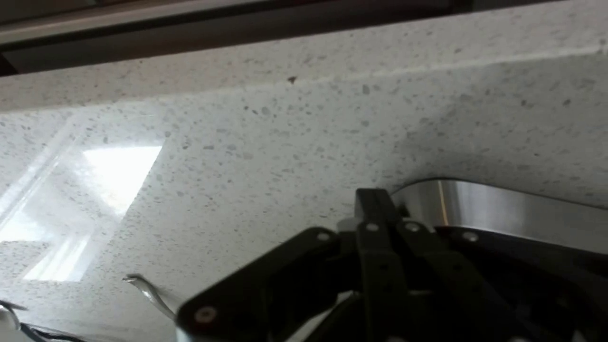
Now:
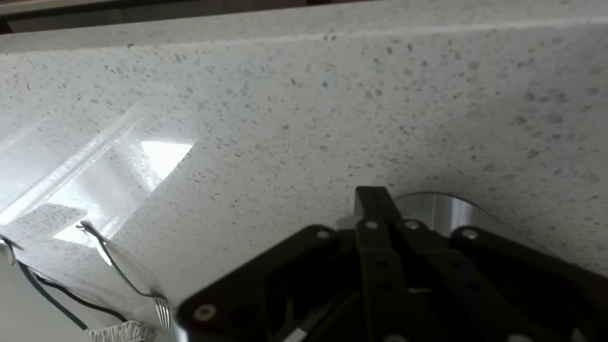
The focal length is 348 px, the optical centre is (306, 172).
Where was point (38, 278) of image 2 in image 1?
[40, 334]
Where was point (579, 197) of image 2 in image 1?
out of view
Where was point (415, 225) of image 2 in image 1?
on the gripper
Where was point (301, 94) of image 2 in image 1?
[527, 115]
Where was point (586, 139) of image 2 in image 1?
out of view
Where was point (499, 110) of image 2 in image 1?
out of view
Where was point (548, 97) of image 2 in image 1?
out of view
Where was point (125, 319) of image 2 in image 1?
out of view
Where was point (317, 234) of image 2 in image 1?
on the gripper
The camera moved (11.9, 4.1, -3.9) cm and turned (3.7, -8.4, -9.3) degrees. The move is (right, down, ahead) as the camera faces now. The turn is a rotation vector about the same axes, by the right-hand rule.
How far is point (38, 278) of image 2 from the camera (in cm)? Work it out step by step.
Match in image 1: (40, 334)
Lens distortion: small
With the camera's turn undone = (40, 334) rotated by (-3.7, 8.4, 9.3) degrees = (85, 306)
Disparity in x = 85 − 38 = 47 px
Pixels from centre = 85 − 306 = -221 px
Depth = (focal length × move right − pixels from centre × move ahead) ÷ disparity = (348 × 11.9 − (-221) × (-3.9)) ÷ 47 = (4141.2 − 861.9) ÷ 47 = 3279.3 ÷ 47 = 69.8 cm
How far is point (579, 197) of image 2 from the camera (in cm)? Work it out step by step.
Match in image 1: out of view, so can't triangulate
Estimated depth ≈ 16.0 cm
